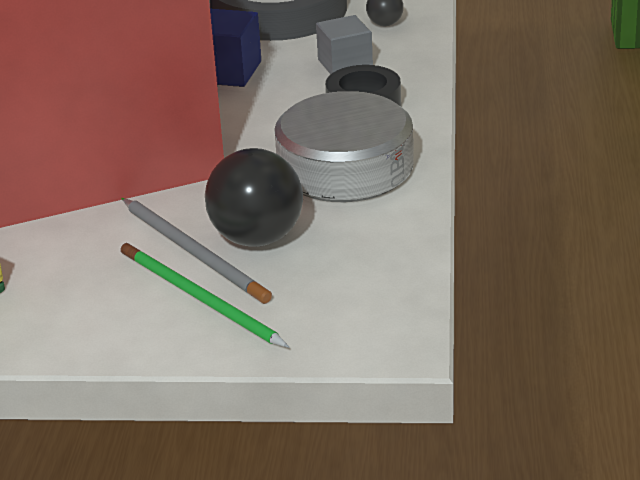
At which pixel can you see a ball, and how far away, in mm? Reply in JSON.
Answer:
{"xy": [253, 197], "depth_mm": 891}

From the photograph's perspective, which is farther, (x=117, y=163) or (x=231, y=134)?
(x=231, y=134)

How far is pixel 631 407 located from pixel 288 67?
1.139 meters

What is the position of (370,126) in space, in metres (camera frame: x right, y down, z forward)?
(0.031, -0.069, 0.969)

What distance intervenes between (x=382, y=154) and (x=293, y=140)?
0.055 m

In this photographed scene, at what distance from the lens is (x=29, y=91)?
3.020ft

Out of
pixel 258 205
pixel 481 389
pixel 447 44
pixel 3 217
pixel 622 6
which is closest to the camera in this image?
pixel 258 205

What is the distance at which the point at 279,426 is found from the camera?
2.116 meters

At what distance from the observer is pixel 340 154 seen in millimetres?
944

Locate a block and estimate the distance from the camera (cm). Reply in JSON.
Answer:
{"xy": [343, 43], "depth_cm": 108.9}

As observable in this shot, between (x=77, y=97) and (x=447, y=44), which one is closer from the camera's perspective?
(x=77, y=97)

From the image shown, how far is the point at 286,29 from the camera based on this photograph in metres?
1.150

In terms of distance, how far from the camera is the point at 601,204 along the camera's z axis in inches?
99.88

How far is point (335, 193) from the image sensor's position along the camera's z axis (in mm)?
956

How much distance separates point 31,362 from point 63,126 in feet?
0.533

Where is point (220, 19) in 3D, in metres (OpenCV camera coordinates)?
(-0.068, -0.152, 1.097)

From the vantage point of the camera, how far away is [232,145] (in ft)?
3.375

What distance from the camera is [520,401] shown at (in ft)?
7.004

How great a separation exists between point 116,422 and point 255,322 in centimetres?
132.5
